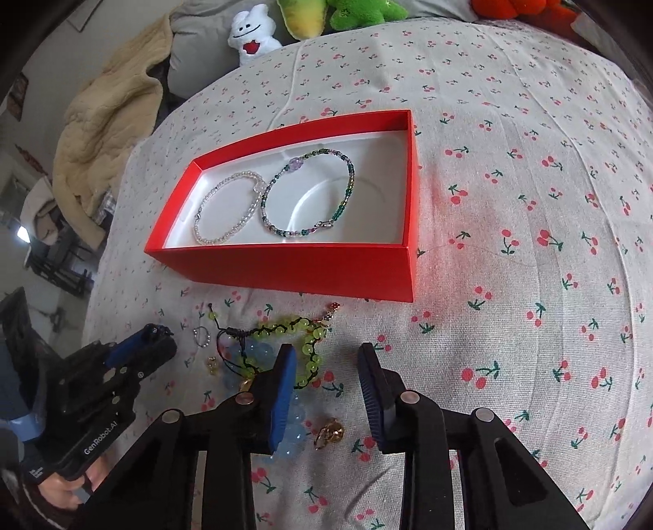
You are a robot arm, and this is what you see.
Along the camera's viewing axis, the spot at pixel (263, 417) is 7.1 cm out.
The straight-line distance between the spot at pixel (337, 112) and the spot at pixel (351, 105) is 1.5 cm.
The distance from the spot at pixel (143, 219) to the spot at pixel (271, 284) is 31.0 cm.
